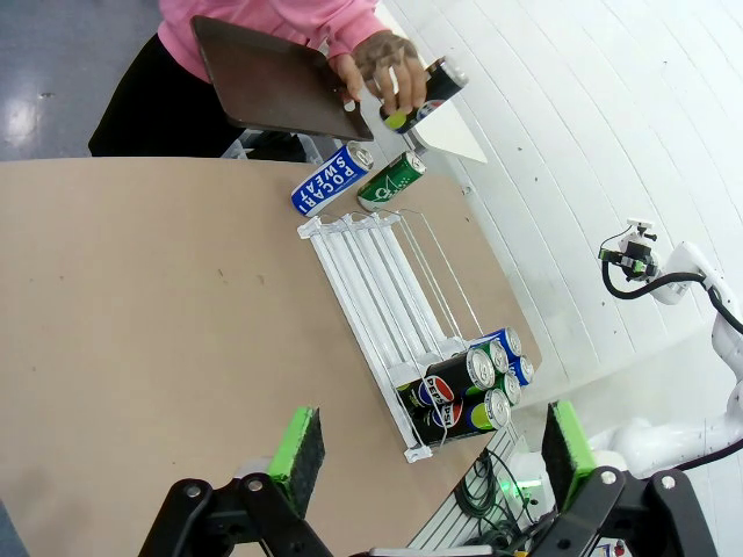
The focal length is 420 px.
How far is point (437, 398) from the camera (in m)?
0.54
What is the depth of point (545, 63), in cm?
176.7
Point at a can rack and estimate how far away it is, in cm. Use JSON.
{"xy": [377, 289], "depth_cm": 67.0}
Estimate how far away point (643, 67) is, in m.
1.50
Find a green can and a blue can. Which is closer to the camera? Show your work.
Green can: at (406, 168), depth ≈ 68.3 cm
Blue can: at (352, 161), depth ≈ 55.1 cm
Compare the depths: 55.1 < 68.3
Closer to the camera: blue can
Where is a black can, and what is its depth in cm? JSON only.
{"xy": [481, 414], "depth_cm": 50.8}
